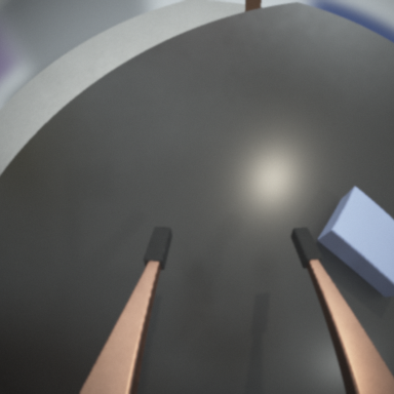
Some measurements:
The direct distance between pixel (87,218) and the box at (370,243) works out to 23.3 centimeters.
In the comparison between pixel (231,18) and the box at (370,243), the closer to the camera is the box at (370,243).
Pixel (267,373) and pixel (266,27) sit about 58.4 centimeters from each other.
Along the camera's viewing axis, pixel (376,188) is 15.2 centimeters out.
